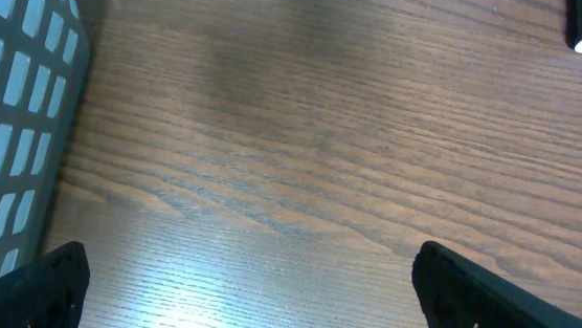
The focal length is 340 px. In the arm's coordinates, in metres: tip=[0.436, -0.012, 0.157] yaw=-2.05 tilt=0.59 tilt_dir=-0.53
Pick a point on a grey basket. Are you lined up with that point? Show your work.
Grey basket: pixel (1, 41)
Where the gripper would land: (240, 213)
Gap right in the image ≈ -0.108 m
Gap up in the image ≈ 0.082 m
Image right, in the arm's axes = (cos(yaw), sin(yaw)) = (cos(-2.05), sin(-2.05)) = (-0.461, -0.887)
Image up, in the arm's axes = (-sin(yaw), cos(yaw)) = (0.887, -0.461)
Move = gap right × image right + gap up × image up = -0.108 × (-0.461, -0.887) + 0.082 × (0.887, -0.461) = (0.123, 0.058) m
New position = tip + move = (0.436, -0.012) + (0.123, 0.058) = (0.559, 0.046) m
Length of the move = √(0.123² + 0.058²) = 0.136 m
Lined up (within 0.02 m)? 0.136 ≥ 0.02, so no
